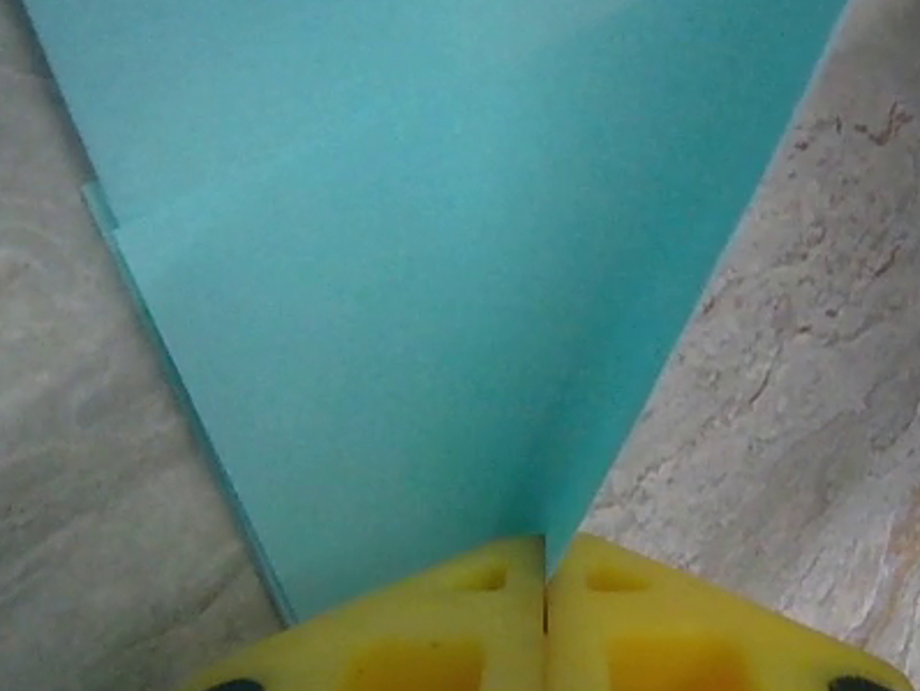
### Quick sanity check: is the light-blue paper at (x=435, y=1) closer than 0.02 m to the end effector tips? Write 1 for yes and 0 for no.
0

